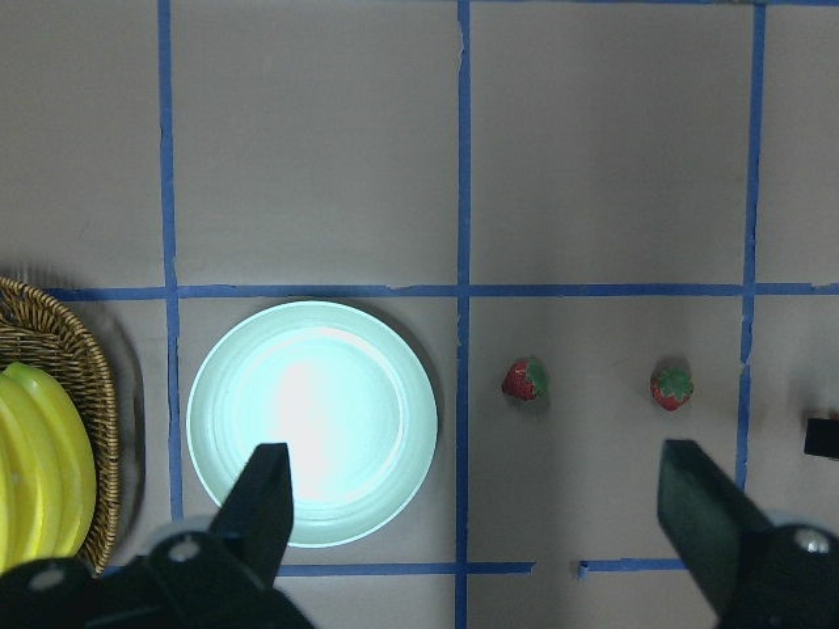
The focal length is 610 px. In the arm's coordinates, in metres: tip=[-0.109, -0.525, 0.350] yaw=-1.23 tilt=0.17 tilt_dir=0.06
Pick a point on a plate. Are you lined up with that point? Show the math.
Plate: at (316, 376)
Spot straight below the gripper: (434, 342)
Offset right in the image ≈ -0.096 m
Offset up in the image ≈ -0.026 m
Image right, in the arm's axes = (cos(yaw), sin(yaw)) = (cos(-1.23), sin(-1.23)) = (0.334, -0.942)
Image up, in the arm's axes = (-sin(yaw), cos(yaw)) = (0.942, 0.334)
Move = offset right * image right + offset up * image up = -0.096 * (0.334, -0.942) + (-0.026) * (0.942, 0.334) = (-0.057, 0.082) m
Goal = tip + move = (-0.109, -0.525) + (-0.057, 0.082) = (-0.166, -0.443) m
Length of the move = sqrt((-0.057)^2 + 0.082^2) = 0.100 m
Lined up (within 0.02 m)? 0.100 >= 0.02, so no
